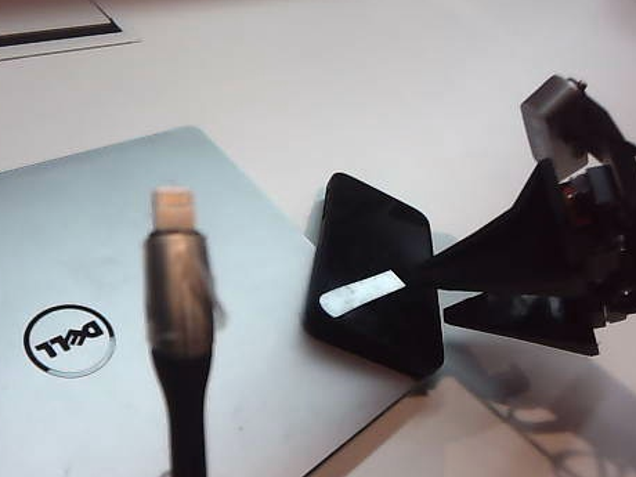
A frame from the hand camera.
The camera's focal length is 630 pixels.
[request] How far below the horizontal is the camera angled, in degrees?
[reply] about 40 degrees
